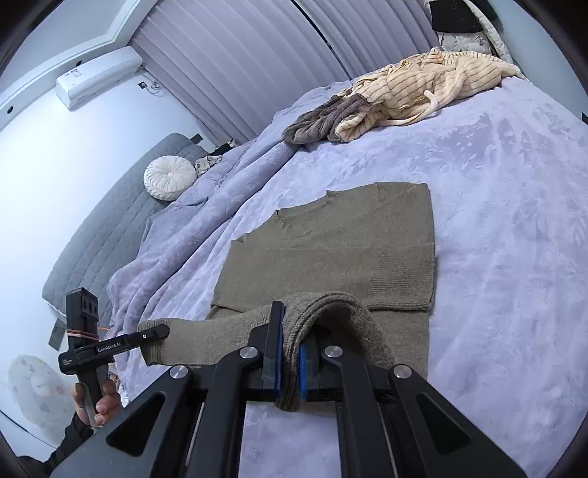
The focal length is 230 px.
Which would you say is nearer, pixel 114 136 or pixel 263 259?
pixel 263 259

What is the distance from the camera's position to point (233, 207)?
0.717 meters

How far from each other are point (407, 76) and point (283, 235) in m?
0.536

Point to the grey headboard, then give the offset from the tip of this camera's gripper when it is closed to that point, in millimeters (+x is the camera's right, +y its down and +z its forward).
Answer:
(110,235), offset (-1063, -131, 917)

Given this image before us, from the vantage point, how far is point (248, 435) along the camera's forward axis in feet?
0.715

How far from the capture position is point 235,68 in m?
1.417

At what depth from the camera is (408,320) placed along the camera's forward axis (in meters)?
0.208

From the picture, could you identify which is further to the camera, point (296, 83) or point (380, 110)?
point (296, 83)

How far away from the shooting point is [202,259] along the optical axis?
0.656 m

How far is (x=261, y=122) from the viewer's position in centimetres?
184.2

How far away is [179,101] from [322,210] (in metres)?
2.391

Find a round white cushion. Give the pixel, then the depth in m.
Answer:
[169,182], 1.283 m

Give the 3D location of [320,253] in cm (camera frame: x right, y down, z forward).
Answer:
(5.2, 0.3, 36.5)

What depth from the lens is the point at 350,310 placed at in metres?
0.110

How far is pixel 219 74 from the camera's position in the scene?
4.855ft

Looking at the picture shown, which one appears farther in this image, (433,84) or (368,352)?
(433,84)

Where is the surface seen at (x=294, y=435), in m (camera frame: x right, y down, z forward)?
(0.008, 0.206, 0.192)

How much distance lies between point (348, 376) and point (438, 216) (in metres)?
0.290

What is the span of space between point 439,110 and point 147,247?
4.576 ft
